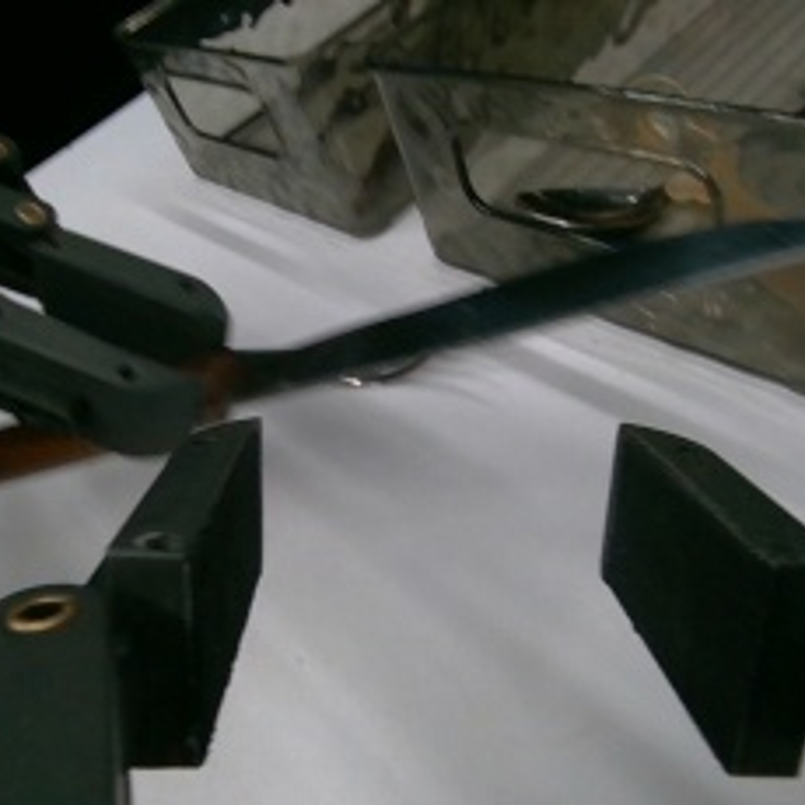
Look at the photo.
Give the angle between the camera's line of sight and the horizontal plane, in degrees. 44
